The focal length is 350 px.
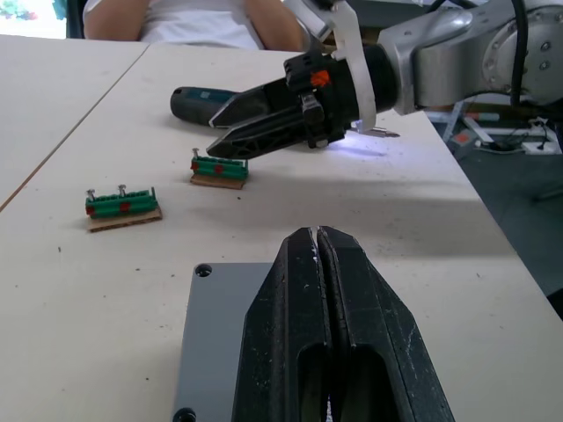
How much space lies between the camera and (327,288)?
7.2 cm

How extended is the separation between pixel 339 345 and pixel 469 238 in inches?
9.63

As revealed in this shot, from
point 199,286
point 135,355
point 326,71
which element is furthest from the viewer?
point 326,71

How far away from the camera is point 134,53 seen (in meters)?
0.528

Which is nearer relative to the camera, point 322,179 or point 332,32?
point 332,32

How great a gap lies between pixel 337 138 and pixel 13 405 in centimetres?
23.9

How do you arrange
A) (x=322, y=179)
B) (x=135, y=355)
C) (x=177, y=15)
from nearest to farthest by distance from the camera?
1. (x=135, y=355)
2. (x=322, y=179)
3. (x=177, y=15)

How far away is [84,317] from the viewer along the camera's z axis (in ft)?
0.641

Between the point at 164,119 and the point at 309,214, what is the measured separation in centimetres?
20.7

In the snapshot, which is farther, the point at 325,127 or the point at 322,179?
the point at 322,179

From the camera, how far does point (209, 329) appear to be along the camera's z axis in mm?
136

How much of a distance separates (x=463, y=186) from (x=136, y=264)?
0.284 m

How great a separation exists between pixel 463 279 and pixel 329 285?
20.1cm

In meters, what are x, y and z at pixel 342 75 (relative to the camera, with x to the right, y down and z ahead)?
(0.041, -0.090, 0.233)

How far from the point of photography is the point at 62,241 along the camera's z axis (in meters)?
0.237

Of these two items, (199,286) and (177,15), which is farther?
(177,15)

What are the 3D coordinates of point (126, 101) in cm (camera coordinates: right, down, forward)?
(-18.0, -12.5, 40.0)

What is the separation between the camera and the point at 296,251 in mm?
79

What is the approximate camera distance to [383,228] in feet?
0.874

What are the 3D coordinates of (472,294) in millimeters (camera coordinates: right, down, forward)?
(126, 56, 226)

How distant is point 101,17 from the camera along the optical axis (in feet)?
2.554

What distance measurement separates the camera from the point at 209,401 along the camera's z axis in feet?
0.384

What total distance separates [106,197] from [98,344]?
106 millimetres
